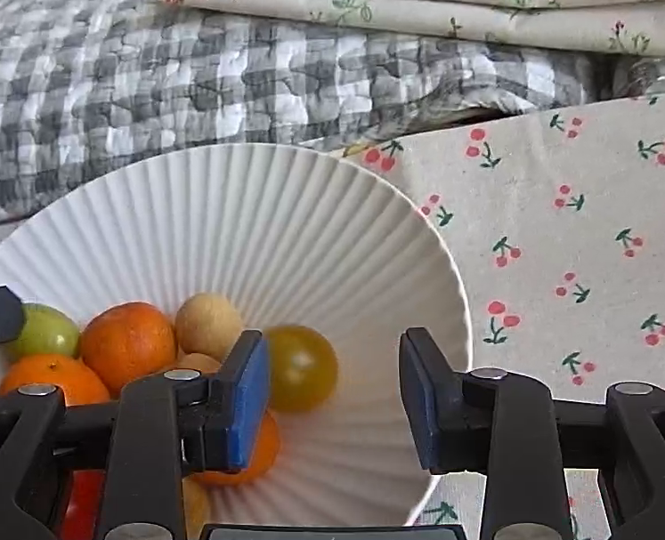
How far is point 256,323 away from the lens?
0.832ft

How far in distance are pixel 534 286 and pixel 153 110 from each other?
21.1 cm

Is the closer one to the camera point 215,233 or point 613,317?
point 613,317

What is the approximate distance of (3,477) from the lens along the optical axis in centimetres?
6.7

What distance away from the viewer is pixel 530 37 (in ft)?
0.969

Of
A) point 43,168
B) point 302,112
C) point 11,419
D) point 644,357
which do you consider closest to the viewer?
point 11,419

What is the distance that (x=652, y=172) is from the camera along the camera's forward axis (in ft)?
0.820

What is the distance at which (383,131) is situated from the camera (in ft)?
0.986

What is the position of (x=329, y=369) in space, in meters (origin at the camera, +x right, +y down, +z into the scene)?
(-0.001, 0.033, 0.219)

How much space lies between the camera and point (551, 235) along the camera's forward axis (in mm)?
256

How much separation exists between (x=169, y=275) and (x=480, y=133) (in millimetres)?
146

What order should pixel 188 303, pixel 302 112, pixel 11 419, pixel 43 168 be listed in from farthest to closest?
pixel 43 168
pixel 302 112
pixel 188 303
pixel 11 419

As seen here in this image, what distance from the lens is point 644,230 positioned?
240 mm

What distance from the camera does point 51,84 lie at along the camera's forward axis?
357 mm

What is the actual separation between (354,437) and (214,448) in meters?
0.109

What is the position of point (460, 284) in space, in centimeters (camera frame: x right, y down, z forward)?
(4.0, 0.5, 20.5)

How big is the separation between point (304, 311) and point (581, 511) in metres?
0.121

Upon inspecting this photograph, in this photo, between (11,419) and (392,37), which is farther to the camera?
(392,37)

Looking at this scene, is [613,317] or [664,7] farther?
[664,7]

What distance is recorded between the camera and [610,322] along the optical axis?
0.735 ft

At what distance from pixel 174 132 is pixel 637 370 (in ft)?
0.798

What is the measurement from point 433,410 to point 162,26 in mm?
330

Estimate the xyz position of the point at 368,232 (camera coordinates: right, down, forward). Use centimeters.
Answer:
(1.3, -1.3, 24.0)
